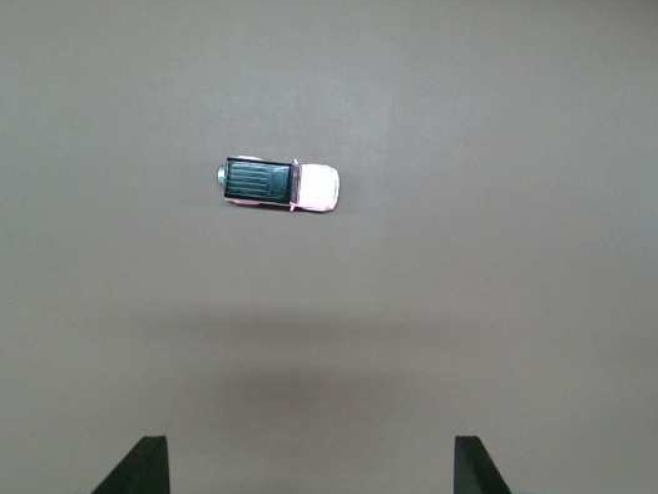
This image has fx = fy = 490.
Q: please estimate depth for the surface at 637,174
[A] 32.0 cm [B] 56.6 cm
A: B
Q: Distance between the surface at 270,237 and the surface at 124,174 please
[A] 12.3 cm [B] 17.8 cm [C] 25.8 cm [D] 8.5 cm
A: B
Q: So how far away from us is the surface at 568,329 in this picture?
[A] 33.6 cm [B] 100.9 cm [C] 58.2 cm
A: C
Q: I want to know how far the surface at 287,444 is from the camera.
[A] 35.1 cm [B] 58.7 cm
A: B
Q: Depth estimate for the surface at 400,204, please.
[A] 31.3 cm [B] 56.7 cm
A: B
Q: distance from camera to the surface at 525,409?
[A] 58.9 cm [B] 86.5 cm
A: A
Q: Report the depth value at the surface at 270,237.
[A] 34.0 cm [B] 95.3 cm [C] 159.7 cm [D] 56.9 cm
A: D
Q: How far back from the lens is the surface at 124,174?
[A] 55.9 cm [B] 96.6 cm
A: A
